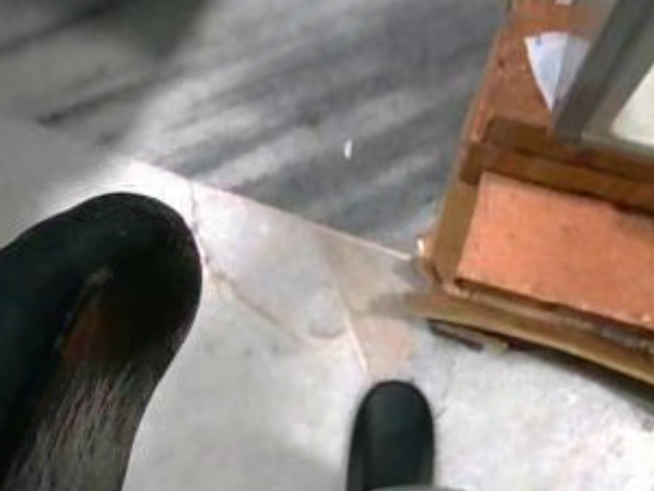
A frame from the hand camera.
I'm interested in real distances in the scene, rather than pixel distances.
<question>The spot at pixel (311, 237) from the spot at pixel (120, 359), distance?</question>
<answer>About 672 millimeters</answer>
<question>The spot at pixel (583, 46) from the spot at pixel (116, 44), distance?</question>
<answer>About 505 millimeters</answer>
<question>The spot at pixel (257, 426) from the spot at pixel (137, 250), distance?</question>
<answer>About 652 millimeters</answer>
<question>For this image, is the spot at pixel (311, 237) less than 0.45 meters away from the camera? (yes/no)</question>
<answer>No</answer>
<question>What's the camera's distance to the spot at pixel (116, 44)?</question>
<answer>About 816 millimeters</answer>
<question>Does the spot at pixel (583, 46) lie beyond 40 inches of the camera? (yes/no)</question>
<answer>No</answer>
